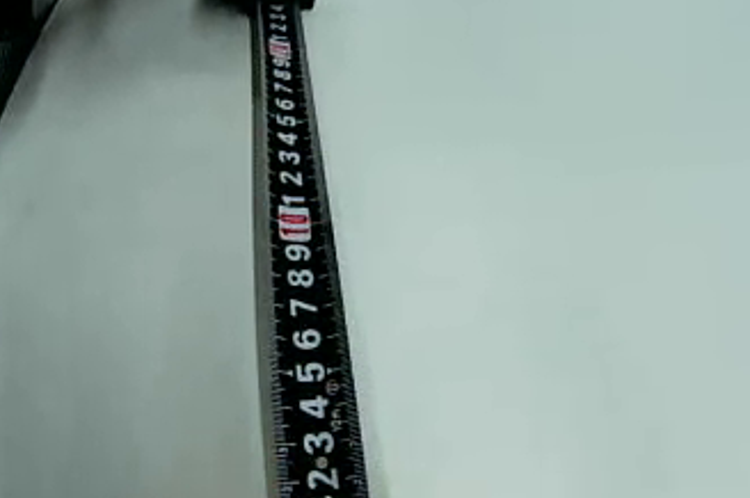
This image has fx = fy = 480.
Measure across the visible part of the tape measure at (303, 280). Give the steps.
Real size ≈ 2.3 cm
Edges: (261, 285), (339, 276)
Apparent size = sqrt((339 - 261)^2 + (285 - 276)^2) = 79 px
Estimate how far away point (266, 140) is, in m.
0.17
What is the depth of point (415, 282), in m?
0.16
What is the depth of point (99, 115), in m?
0.20
